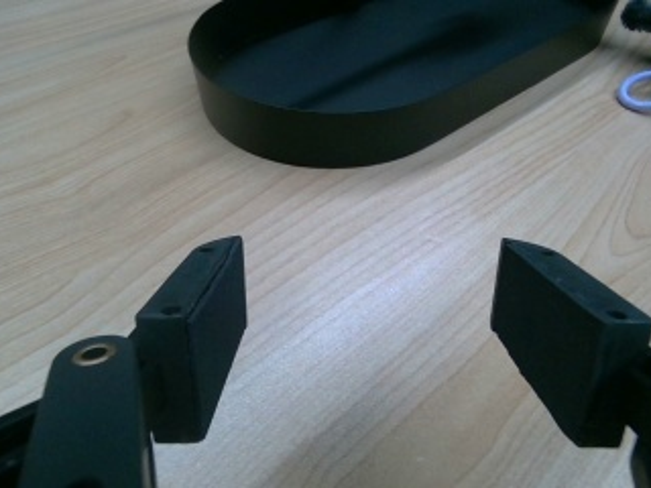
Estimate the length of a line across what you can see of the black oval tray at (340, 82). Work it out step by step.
Real span ≈ 18.3 cm
Edges: (198, 83), (536, 83)
Span in the image = 536 - 198 = 338 px
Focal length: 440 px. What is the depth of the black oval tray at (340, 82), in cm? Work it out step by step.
Distance from the camera = focal length × real span / span in the image = 440 × 18.3 / 338 = 23.8 cm
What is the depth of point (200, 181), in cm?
20.4
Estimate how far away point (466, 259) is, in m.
0.174
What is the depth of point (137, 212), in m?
0.192
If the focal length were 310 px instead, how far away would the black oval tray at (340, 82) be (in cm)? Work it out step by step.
Distance from the camera = focal length × real span / span in the image = 310 × 18.3 / 338 = 16.8 cm
